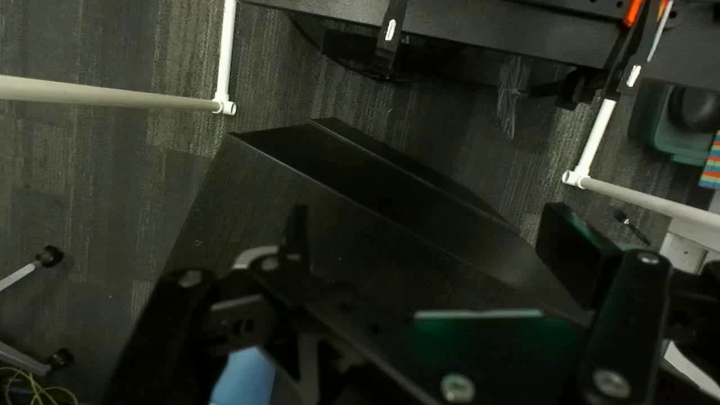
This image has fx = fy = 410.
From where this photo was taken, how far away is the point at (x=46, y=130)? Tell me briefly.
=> Looking through the camera, the point at (x=46, y=130) is about 130.0 cm away.
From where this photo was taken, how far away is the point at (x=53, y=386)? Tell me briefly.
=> Looking through the camera, the point at (x=53, y=386) is about 143.1 cm away.
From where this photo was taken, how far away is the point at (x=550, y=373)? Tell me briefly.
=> Looking through the camera, the point at (x=550, y=373) is about 7.8 cm away.
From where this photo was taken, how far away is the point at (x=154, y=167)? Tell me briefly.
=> Looking through the camera, the point at (x=154, y=167) is about 128.0 cm away.
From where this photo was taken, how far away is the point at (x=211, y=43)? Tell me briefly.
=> Looking through the camera, the point at (x=211, y=43) is about 117.6 cm away.
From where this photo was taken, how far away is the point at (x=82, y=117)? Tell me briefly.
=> Looking through the camera, the point at (x=82, y=117) is about 128.0 cm away.
